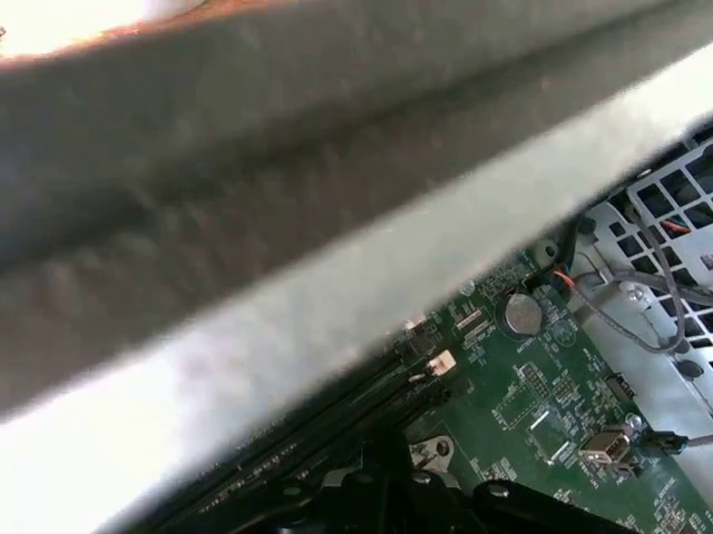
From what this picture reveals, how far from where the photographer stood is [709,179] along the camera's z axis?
0.644 ft

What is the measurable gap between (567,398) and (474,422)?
0.166ft

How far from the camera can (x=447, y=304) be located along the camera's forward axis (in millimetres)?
194

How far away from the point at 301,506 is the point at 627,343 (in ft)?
0.70

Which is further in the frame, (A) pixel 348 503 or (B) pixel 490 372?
(B) pixel 490 372

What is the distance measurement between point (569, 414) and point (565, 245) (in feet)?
0.31

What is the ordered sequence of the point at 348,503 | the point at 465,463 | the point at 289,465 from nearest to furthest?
the point at 348,503
the point at 289,465
the point at 465,463

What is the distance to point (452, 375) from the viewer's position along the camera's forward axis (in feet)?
0.60

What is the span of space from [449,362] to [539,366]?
0.194 ft

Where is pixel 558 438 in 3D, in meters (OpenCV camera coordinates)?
(0.088, 0.073, 0.190)

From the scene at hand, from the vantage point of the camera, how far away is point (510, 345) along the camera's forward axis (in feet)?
0.65

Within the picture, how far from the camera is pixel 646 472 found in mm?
198

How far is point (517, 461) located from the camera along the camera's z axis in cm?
18.1

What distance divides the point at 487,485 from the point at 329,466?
0.227 ft

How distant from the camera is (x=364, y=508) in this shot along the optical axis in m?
0.09

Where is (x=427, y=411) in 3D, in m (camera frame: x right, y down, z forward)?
(0.028, 0.055, 0.175)

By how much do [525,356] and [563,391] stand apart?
2.4 centimetres

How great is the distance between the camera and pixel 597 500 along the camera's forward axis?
7.31 inches

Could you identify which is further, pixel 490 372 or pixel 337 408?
pixel 490 372

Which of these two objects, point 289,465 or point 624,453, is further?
point 624,453

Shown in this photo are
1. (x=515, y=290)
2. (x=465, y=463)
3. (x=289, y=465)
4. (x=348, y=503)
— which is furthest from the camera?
(x=515, y=290)

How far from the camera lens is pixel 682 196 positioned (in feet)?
0.68

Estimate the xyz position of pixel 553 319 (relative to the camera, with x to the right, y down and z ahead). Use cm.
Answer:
(9.4, 2.3, 21.0)
